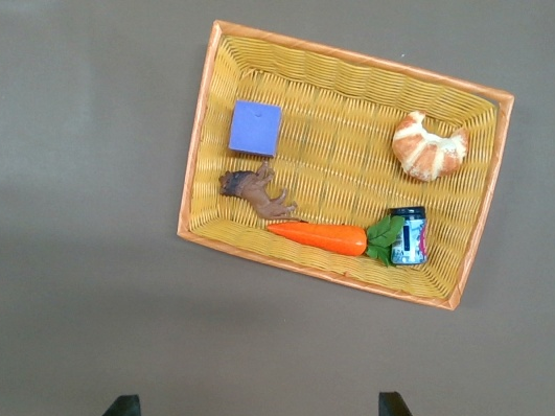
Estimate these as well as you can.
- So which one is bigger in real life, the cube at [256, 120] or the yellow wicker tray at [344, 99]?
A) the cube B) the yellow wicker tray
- B
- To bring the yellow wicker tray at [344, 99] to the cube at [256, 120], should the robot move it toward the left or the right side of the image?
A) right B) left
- B
